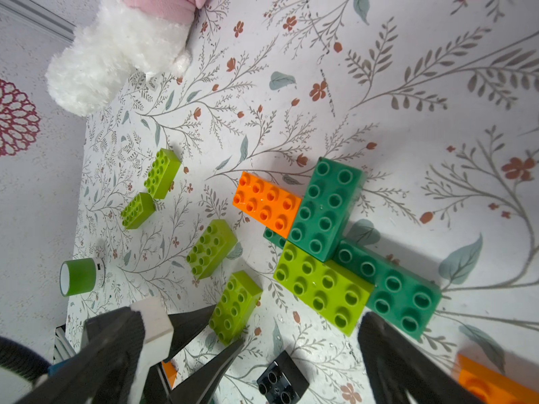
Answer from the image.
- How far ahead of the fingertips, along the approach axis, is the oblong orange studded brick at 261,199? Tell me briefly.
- About 109 mm, forward only.
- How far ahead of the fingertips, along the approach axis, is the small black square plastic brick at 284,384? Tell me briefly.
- About 43 mm, forward only.
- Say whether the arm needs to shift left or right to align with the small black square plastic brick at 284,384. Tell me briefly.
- Right.
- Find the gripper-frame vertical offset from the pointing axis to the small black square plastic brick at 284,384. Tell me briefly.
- 130 mm down in the tool frame.
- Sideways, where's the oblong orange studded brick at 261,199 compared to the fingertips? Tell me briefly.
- Estimate: 7 mm to the right.
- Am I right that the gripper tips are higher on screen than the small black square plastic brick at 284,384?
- Yes.
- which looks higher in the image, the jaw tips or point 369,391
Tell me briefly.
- In the image, the jaw tips appear higher than point 369,391.
